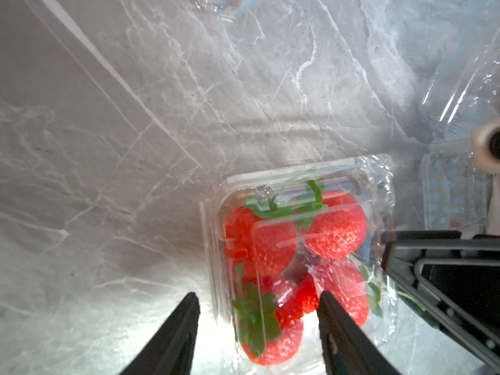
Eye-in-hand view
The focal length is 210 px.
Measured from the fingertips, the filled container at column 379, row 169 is 13.8 centimeters away.
